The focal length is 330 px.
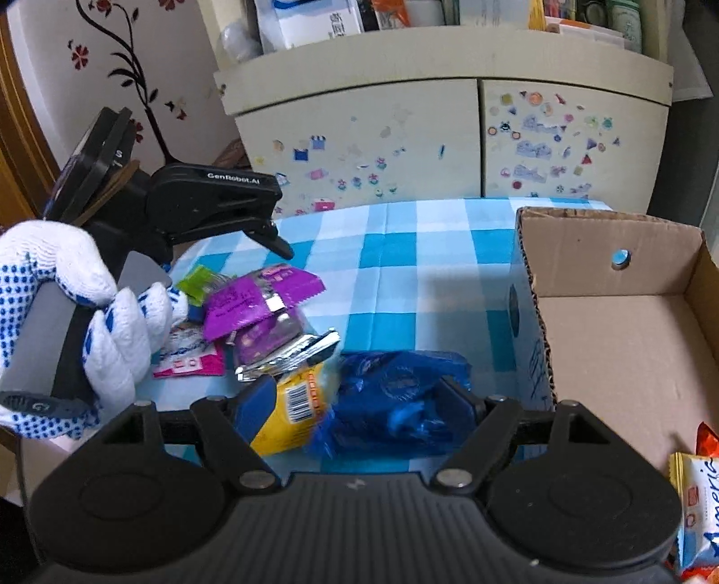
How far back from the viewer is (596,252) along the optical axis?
0.193m

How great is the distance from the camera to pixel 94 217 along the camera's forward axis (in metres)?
0.127

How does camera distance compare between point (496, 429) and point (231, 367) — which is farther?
point (231, 367)

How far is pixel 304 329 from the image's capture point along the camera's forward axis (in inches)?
8.29

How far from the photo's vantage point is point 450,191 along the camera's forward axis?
354 mm

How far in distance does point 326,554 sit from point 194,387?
24.6 cm

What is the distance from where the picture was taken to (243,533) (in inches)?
1.61

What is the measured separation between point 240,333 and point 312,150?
219 mm

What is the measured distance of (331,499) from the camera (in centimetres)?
5.1

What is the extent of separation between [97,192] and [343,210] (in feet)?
0.951

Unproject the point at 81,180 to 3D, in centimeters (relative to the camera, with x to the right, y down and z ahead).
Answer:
(-12.8, -5.7, 10.9)

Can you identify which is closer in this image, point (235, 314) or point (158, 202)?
point (158, 202)

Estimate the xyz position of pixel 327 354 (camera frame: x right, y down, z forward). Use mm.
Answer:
(-18, 33, 214)

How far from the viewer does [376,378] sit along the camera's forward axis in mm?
168

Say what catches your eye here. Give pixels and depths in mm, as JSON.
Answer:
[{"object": "open cardboard box", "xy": [629, 323], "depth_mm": 190}, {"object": "blue packet", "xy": [395, 395], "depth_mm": 158}, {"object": "yellow packet", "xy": [292, 413], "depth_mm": 191}]

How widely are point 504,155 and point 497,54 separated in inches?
4.49

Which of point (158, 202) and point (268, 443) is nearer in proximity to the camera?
point (158, 202)

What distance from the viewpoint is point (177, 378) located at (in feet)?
0.845
